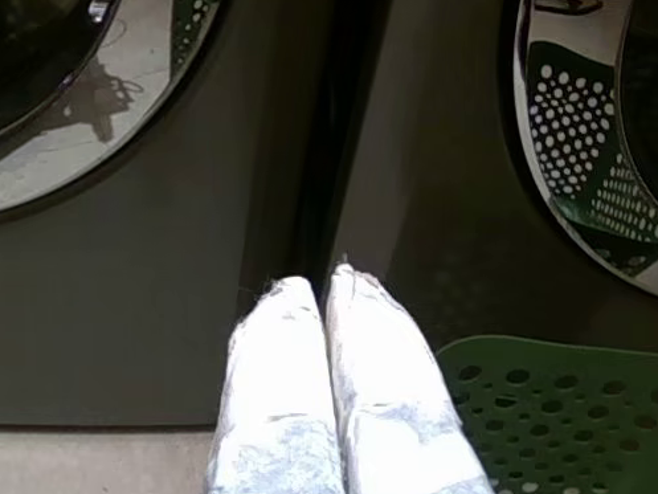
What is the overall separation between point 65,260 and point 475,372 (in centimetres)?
35.0

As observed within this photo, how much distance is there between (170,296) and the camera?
0.75 metres

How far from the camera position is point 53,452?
86.8 cm

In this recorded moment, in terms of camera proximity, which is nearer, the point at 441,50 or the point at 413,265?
the point at 441,50

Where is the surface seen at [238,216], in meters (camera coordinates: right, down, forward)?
(-0.075, -0.025, 0.704)

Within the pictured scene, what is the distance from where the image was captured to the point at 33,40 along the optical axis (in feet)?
1.89

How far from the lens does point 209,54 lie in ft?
1.94

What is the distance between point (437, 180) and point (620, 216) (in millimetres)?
139

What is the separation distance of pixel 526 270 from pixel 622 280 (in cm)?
7.5

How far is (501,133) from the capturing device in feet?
2.04

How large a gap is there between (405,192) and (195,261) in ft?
0.63

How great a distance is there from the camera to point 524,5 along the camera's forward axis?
0.55 meters

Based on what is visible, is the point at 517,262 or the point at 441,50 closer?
the point at 441,50

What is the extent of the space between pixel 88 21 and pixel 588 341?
0.49 m

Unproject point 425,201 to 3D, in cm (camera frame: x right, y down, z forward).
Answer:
(7.3, -3.4, 67.2)

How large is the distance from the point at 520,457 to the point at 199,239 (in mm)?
332

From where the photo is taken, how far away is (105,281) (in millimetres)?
733

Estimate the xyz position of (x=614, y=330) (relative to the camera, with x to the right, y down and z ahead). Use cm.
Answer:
(24.8, 7.4, 76.1)

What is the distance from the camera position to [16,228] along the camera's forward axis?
2.217 ft

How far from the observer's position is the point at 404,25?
578mm
